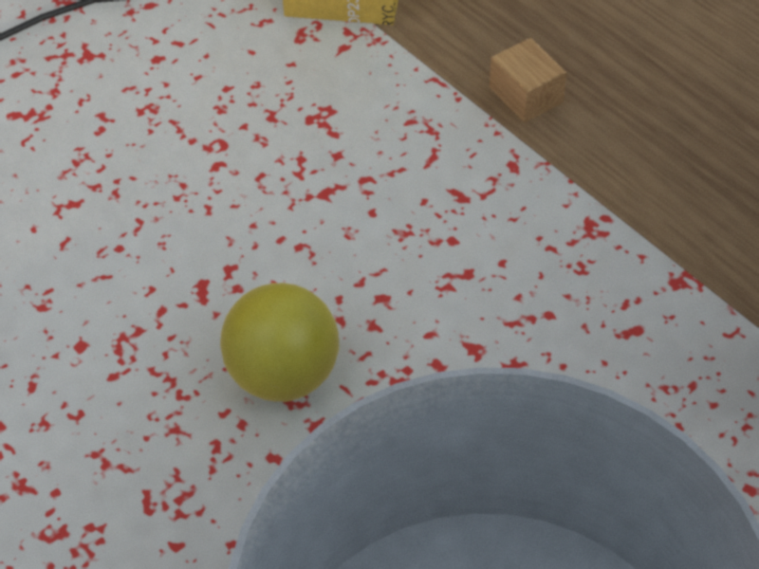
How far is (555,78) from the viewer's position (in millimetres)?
800

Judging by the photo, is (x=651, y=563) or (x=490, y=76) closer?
(x=651, y=563)

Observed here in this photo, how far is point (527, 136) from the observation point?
0.807 m

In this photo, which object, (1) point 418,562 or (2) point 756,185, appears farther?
(2) point 756,185

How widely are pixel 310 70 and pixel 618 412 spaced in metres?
0.349

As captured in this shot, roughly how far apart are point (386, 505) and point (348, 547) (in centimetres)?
2.6

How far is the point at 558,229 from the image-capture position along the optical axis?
76.8 centimetres

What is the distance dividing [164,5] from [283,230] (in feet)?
0.640

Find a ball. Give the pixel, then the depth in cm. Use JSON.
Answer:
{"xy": [279, 341], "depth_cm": 66.5}

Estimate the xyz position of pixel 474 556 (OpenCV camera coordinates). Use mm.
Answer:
(43, 122, 650)

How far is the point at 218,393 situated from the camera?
711 mm

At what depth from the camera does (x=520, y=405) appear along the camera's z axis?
1.944ft

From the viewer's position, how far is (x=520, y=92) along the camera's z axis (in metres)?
0.800

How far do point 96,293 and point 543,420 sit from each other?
267 millimetres

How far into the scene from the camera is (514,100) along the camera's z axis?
31.89 inches

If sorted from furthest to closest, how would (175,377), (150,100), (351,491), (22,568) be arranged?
(150,100) → (175,377) → (22,568) → (351,491)

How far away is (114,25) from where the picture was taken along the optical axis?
871mm

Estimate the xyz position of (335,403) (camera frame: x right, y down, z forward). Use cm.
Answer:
(-2.1, 5.8, 70.5)
